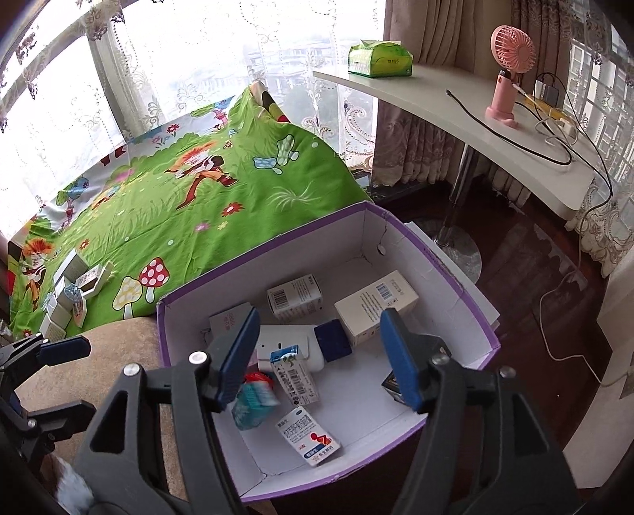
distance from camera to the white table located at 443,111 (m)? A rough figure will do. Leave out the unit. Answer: 0.31
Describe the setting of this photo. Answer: a room by curtained windows, with a dark glossy floor
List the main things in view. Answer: open box with small packages, patterned cloth, table, fan, tissue pack, cables, curtains
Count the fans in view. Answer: one
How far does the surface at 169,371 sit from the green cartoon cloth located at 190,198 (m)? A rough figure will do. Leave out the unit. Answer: 0.37
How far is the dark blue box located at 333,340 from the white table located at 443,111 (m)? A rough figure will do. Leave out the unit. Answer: 0.38
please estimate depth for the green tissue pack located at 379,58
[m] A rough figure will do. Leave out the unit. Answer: 0.41
